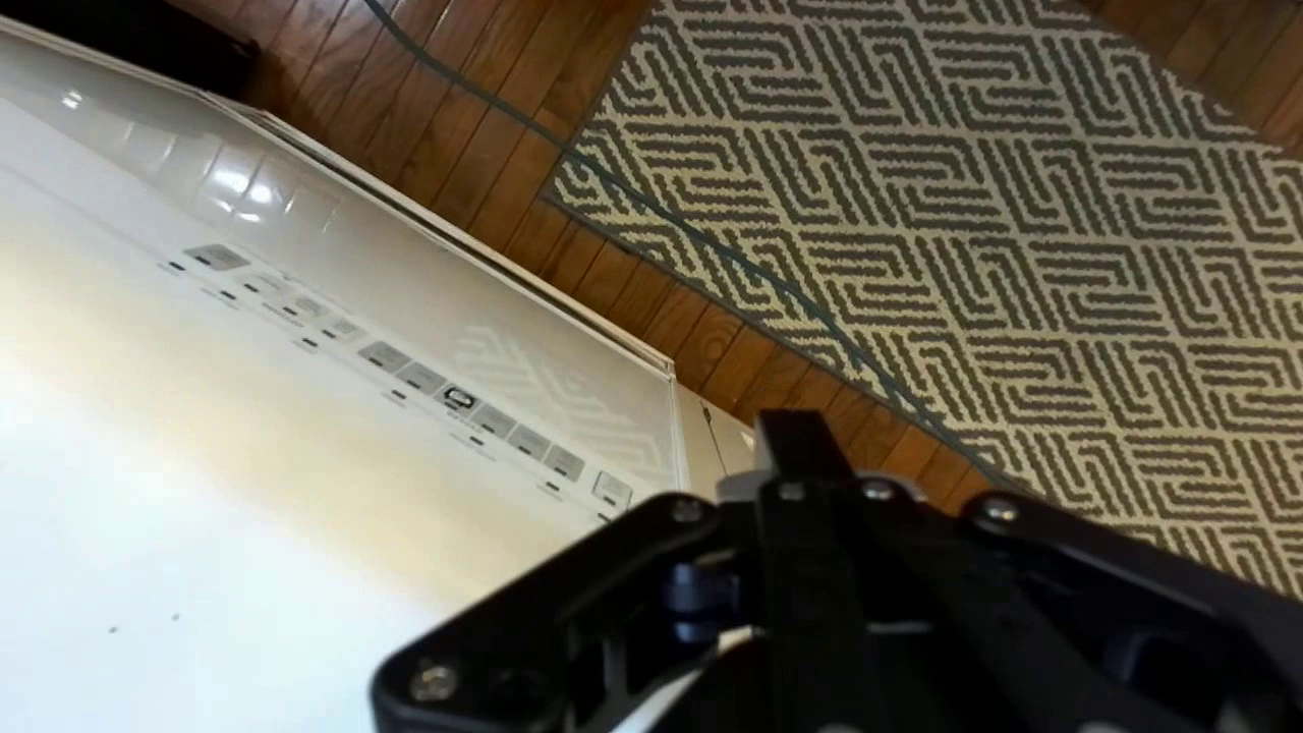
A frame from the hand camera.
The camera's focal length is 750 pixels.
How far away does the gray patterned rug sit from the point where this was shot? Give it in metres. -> 1.062
